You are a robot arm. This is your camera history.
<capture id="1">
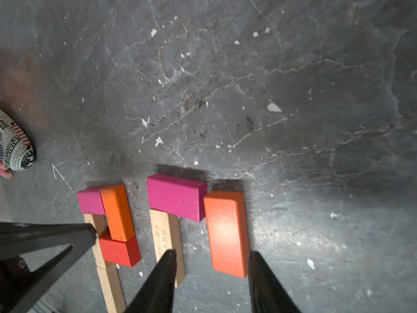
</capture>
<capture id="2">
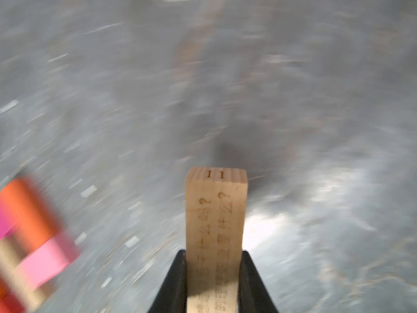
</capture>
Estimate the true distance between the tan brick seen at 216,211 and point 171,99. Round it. 9 cm
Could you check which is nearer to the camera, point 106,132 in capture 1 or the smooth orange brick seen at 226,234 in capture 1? The smooth orange brick seen at 226,234 in capture 1
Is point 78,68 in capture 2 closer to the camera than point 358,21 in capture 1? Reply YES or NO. NO
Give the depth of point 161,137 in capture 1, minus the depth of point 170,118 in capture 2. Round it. 5 cm
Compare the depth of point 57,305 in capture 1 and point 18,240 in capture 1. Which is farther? Point 57,305 in capture 1
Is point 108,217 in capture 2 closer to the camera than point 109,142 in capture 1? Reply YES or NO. YES
